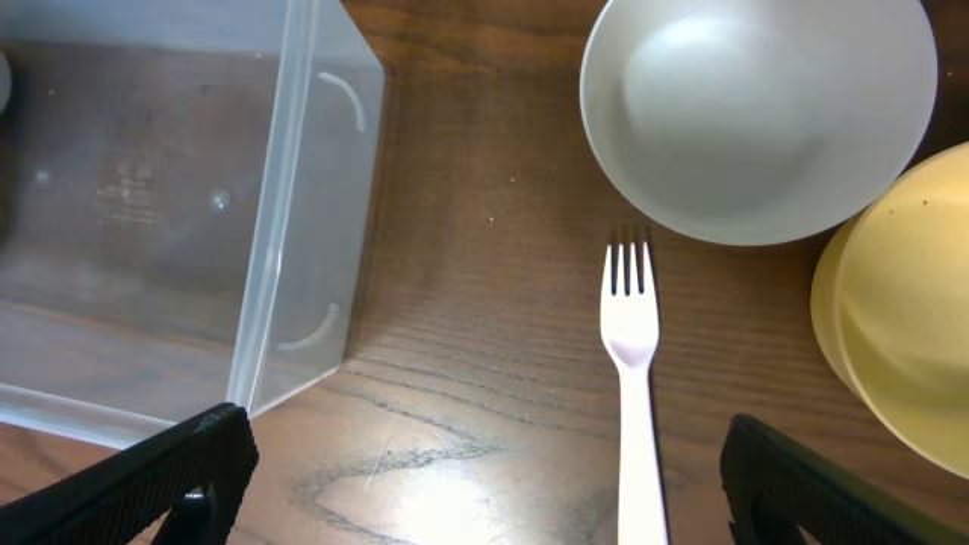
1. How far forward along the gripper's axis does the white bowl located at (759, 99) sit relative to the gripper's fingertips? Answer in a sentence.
The gripper's remaining advance to be level with the white bowl located at (759, 99) is 15.9 centimeters.
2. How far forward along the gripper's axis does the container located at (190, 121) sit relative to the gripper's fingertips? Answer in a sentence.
The gripper's remaining advance to be level with the container located at (190, 121) is 20.4 centimeters.
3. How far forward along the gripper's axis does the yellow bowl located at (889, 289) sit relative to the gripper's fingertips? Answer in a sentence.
The gripper's remaining advance to be level with the yellow bowl located at (889, 289) is 11.4 centimeters.
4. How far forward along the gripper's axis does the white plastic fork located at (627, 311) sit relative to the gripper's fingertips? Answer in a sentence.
The gripper's remaining advance to be level with the white plastic fork located at (627, 311) is 12.5 centimeters.
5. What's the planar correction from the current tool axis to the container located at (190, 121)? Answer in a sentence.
The sideways and vertical offset from the gripper's axis to the container located at (190, 121) is 16.0 centimeters to the left and 3.4 centimeters up.
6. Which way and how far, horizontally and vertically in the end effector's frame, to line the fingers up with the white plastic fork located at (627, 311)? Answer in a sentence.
The alignment correction needed for the white plastic fork located at (627, 311) in the tool frame is 6.7 centimeters to the right and 3.9 centimeters down.
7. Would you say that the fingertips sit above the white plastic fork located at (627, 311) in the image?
No.
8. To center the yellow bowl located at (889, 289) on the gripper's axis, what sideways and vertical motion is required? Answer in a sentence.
The sideways and vertical offset from the gripper's axis to the yellow bowl located at (889, 289) is 17.3 centimeters to the right and 2.2 centimeters down.
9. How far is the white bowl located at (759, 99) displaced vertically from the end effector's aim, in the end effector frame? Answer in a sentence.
Viewed through the wrist-mounted camera, the white bowl located at (759, 99) is displaced vertically from the gripper's boresight by 5.0 centimeters up.
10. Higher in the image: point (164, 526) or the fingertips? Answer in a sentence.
The fingertips are higher in the image.
